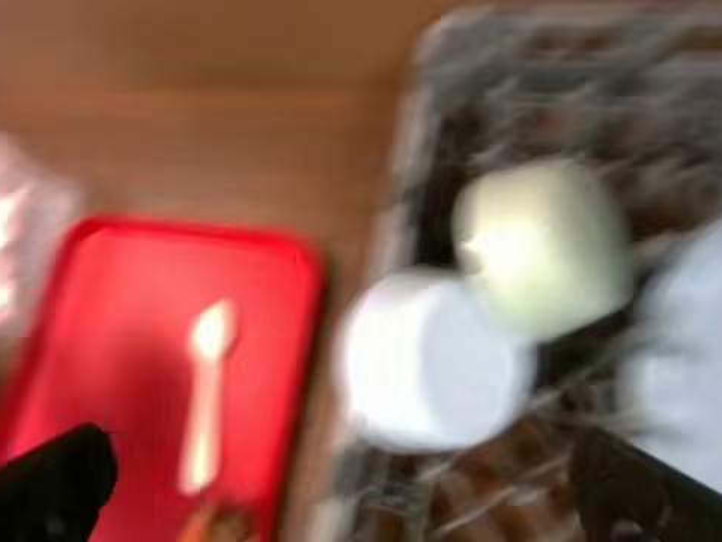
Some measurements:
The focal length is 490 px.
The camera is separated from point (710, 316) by 30.3 cm.
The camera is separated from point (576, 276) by 27.4 cm.
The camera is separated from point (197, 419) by 42.0 cm.
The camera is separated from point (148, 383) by 44.5 cm.
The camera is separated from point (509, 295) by 28.6 cm.
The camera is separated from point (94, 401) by 45.3 cm.
